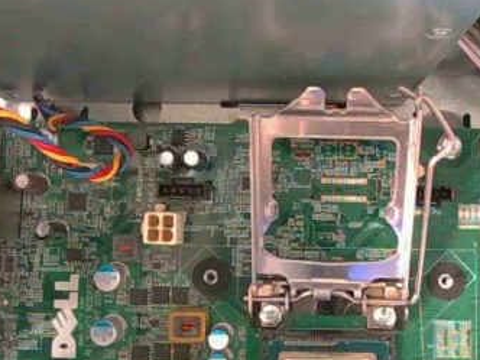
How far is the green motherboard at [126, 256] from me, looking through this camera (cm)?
The camera is 18.6 centimeters from the green motherboard at [126, 256].

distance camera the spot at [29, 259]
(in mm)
It's about 193 millimeters away.

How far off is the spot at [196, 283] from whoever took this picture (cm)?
Around 18.6 centimeters.

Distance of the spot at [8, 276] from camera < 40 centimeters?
yep

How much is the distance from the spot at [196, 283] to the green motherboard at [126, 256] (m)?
0.024 meters or so.

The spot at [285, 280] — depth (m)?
0.179 meters from the camera.

